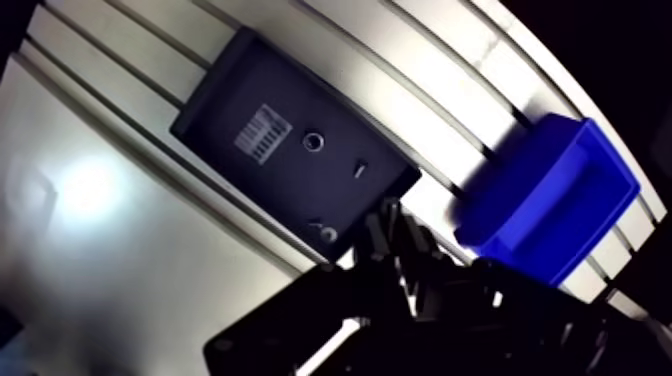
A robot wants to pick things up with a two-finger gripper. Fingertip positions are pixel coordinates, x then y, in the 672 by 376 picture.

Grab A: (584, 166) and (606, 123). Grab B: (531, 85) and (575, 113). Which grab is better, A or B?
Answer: A

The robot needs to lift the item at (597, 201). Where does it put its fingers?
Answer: [[572, 157], [605, 115]]

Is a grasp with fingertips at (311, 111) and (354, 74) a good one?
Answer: Yes

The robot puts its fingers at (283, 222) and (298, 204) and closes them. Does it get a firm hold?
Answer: No

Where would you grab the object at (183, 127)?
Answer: [[245, 202], [260, 184]]

